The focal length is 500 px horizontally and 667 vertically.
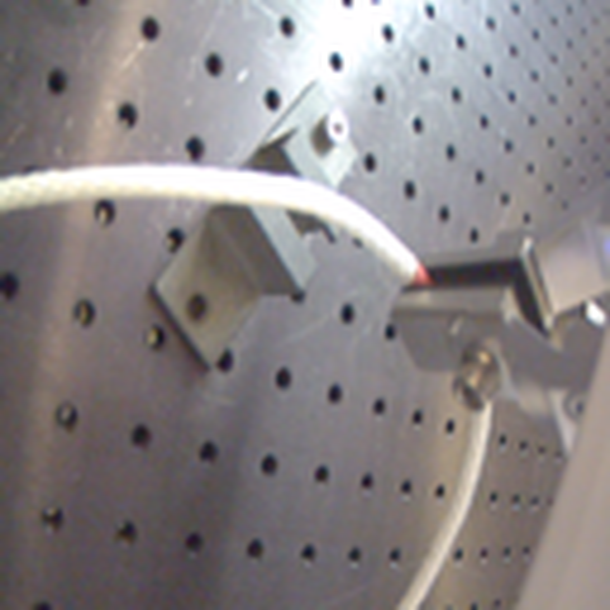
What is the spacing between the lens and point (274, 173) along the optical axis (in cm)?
15.1

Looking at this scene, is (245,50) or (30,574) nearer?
(30,574)

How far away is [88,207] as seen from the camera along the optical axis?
0.453ft

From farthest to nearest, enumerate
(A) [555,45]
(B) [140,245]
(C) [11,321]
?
1. (A) [555,45]
2. (B) [140,245]
3. (C) [11,321]

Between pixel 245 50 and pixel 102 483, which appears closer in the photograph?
pixel 102 483

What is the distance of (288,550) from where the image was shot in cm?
18.1

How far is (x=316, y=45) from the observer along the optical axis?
18.5 centimetres

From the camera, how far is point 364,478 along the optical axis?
0.209 m

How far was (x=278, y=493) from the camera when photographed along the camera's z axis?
7.00 inches

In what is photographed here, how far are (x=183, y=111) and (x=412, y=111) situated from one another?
10.7 centimetres

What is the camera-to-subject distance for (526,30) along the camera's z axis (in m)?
0.277

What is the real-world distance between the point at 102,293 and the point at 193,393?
0.126ft

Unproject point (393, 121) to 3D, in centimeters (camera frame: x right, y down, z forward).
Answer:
(3.6, -6.1, 20.8)

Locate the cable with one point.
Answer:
(145, 188)

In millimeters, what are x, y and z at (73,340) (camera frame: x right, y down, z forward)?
(-69, 7, 136)

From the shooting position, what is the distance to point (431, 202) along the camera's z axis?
222 millimetres

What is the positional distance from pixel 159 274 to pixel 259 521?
7.5 centimetres

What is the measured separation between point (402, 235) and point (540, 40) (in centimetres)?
17.3
